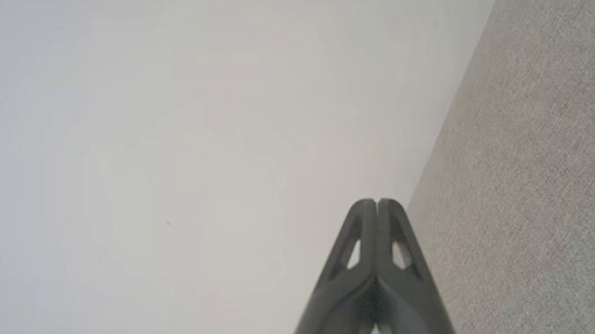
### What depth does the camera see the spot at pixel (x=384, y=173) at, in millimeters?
Looks like 636 mm.

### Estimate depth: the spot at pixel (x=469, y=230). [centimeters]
28.8 cm or so.

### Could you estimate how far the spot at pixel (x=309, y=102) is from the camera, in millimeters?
It's 579 mm away.

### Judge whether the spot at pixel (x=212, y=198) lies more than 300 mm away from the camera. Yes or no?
yes

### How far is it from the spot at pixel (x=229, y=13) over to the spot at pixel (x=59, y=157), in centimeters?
Roughly 30.3 cm in a straight line.

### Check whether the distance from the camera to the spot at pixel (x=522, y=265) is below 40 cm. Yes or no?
yes

